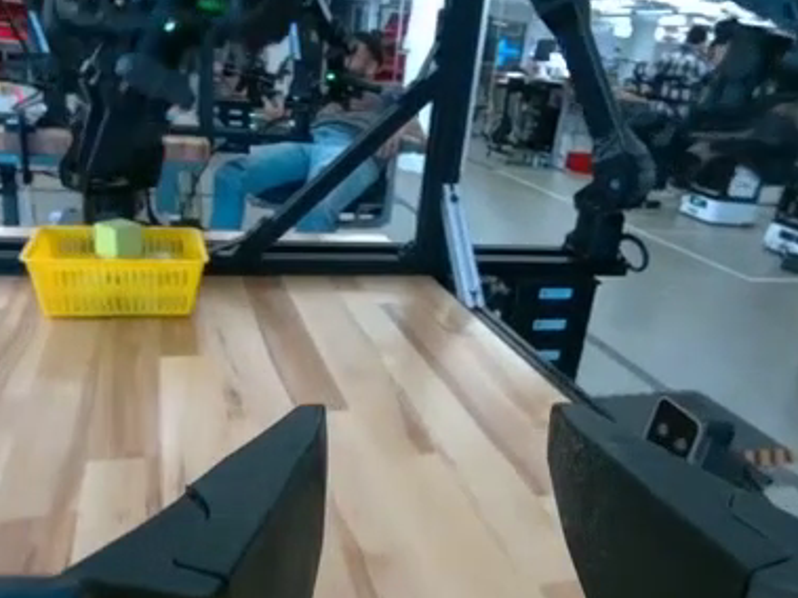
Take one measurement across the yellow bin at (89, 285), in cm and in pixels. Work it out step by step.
Physical size ≈ 14.2 cm
Edges: (28, 272), (201, 272)
Size in the image = 201 − 28 = 173 px
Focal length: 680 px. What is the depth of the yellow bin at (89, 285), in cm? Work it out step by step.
Distance from the camera = focal length × physical size ÷ size in the image = 680 × 14.2 ÷ 173 = 55.8 cm
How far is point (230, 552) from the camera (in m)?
0.062
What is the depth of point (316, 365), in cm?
56.8
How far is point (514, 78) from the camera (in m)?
4.766
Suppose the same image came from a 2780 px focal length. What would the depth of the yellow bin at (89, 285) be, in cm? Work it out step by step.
Distance from the camera = focal length × physical size ÷ size in the image = 2780 × 14.2 ÷ 173 = 228.2 cm
